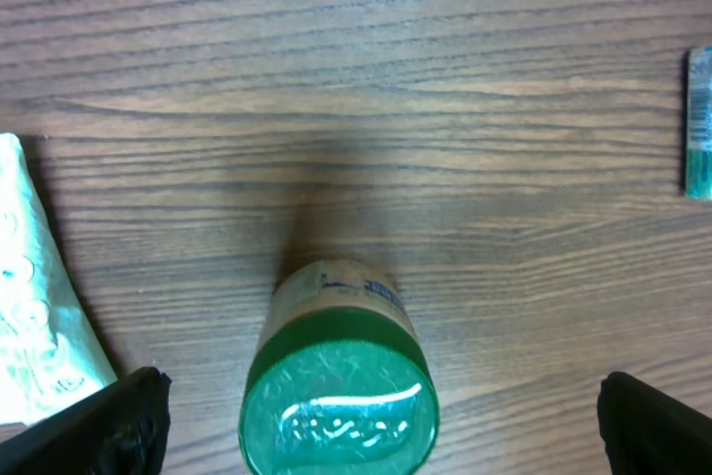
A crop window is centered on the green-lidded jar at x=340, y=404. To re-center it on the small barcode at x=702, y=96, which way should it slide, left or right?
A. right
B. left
A

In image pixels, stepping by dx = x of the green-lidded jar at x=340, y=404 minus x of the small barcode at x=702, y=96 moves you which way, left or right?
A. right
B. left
B

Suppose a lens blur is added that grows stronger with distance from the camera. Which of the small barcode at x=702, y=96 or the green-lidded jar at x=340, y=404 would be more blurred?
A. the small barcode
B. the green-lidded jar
A

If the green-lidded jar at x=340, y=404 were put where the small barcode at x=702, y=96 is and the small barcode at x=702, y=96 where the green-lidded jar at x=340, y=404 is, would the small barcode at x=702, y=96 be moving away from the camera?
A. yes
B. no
B

